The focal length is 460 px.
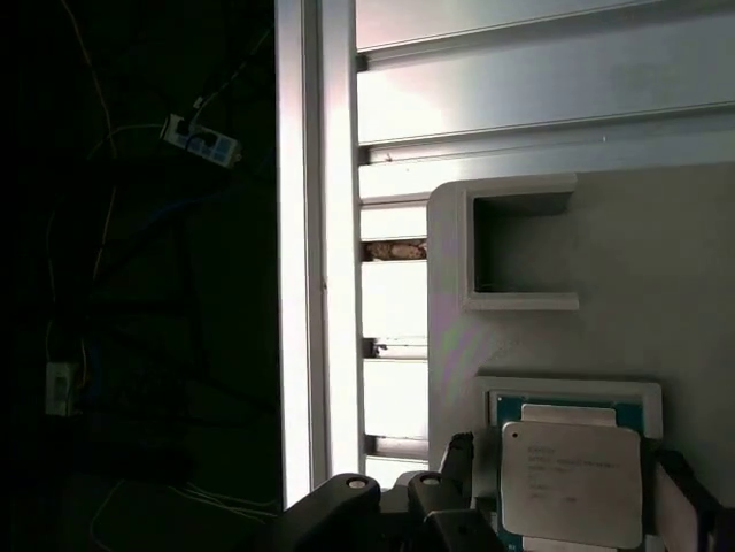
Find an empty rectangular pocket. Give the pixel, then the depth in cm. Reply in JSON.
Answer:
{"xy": [523, 246], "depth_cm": 14.5}

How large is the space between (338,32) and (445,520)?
164 millimetres

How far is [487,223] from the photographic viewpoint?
0.149 m

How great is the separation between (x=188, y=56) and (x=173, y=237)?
1.423ft

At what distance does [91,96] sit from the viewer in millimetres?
1171

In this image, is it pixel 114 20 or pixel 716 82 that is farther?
pixel 114 20

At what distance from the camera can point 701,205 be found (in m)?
0.131

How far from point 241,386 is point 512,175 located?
95.8 centimetres

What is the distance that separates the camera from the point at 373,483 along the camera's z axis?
4.39 inches

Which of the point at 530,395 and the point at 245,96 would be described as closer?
the point at 530,395

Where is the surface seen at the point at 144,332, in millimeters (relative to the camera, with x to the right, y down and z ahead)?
(-536, 116, 1097)

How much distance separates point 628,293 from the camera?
0.136m

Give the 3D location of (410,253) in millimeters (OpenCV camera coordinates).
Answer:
(16, -11, 161)

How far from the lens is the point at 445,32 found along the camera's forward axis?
160 millimetres

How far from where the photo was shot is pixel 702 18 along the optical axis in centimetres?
13.8

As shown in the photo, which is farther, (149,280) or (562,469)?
(149,280)

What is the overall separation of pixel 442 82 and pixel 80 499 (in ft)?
4.543

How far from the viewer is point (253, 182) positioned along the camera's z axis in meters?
1.021

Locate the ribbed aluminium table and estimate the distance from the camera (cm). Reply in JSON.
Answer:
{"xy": [517, 93], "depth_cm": 15.3}

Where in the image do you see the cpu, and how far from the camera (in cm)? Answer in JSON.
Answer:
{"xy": [571, 489], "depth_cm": 12.5}
